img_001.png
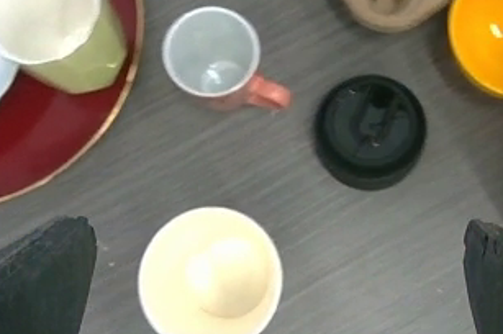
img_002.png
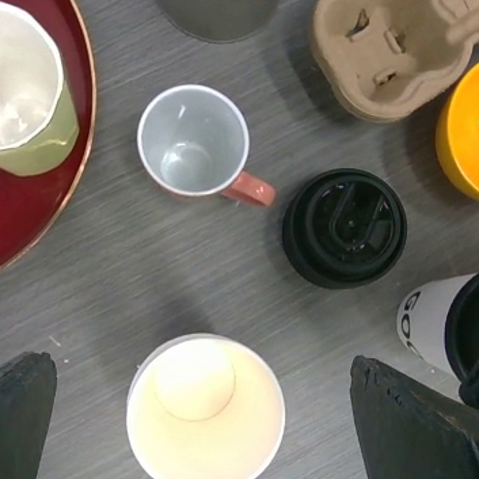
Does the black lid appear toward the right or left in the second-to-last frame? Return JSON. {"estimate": "right"}
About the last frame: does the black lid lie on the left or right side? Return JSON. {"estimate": "right"}
